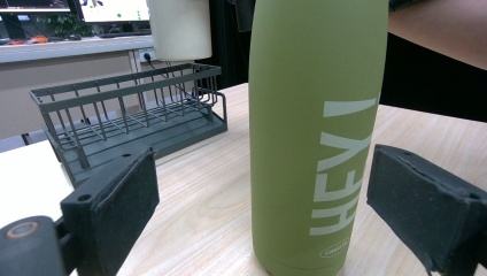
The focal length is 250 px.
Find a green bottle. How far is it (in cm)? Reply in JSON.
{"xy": [319, 38], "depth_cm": 9.8}
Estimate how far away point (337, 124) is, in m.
0.11
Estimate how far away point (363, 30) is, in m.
0.10
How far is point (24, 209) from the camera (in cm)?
25.2
